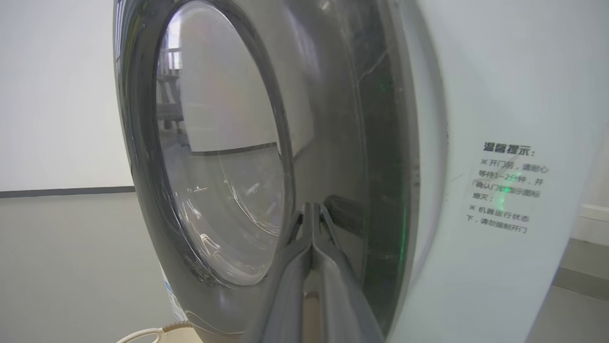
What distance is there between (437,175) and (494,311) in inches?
3.03

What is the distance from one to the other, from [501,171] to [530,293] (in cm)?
6.2

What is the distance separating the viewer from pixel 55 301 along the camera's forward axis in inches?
21.74

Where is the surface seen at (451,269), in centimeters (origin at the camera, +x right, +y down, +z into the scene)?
(8.1, 5.4, 12.6)

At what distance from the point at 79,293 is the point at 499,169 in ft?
2.97

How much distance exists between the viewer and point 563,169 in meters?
0.09

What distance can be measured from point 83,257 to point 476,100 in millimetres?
1045

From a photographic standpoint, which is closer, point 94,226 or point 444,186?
point 444,186

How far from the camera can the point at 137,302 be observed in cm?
57.3

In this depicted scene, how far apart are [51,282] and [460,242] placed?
0.98 meters

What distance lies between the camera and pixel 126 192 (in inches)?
46.49

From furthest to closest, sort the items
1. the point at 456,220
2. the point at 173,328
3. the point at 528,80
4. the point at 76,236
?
the point at 76,236, the point at 173,328, the point at 456,220, the point at 528,80

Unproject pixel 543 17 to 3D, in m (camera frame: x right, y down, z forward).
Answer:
(0.095, -0.061, 0.085)

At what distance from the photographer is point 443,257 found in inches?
5.01

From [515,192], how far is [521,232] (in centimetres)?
1.9

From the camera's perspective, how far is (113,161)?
1.13 metres

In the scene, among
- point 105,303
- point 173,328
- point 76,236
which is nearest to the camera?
point 173,328

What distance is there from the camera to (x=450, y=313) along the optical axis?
0.13m

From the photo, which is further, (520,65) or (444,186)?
(444,186)

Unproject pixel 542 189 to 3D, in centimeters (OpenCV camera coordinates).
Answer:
(10.4, 0.8, 9.6)

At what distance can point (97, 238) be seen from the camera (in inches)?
31.75

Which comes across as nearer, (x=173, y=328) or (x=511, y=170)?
(x=511, y=170)

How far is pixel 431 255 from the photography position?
0.13 m
